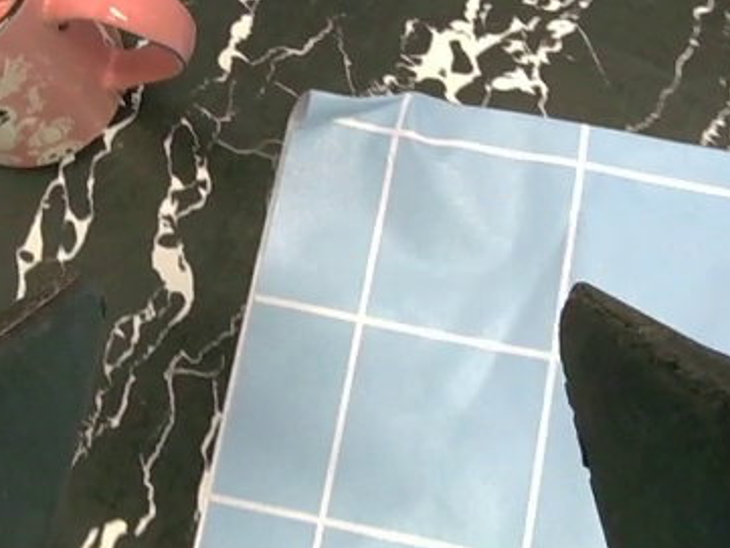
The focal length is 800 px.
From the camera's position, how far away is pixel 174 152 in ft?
1.132

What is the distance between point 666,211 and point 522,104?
0.078m

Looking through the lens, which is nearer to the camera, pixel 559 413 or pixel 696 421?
pixel 696 421

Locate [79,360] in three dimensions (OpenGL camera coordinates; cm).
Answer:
(-4.9, -1.5, -13.7)

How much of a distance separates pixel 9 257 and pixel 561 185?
242mm

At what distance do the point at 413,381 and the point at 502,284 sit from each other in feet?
0.184

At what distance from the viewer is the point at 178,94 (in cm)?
34.9

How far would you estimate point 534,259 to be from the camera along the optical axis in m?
0.345

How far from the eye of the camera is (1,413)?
0.106 meters

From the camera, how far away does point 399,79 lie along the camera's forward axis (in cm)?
35.4

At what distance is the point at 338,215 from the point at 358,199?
0.037 ft

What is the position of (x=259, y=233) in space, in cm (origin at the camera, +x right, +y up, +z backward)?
(-4.6, 1.8, -34.2)

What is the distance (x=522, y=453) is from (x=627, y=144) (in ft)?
0.466

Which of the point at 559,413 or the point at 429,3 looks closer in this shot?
the point at 559,413

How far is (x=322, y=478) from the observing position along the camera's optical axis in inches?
13.01

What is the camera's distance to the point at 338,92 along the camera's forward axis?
35.2 cm

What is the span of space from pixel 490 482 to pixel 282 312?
11.0 centimetres

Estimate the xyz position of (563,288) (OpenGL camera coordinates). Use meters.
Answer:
(0.084, -0.006, -0.343)

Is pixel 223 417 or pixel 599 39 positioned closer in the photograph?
pixel 223 417

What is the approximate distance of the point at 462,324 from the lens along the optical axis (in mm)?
340

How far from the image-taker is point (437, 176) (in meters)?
0.348

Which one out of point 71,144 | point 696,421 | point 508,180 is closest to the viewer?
point 696,421

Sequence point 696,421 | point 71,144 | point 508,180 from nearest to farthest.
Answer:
point 696,421 < point 71,144 < point 508,180
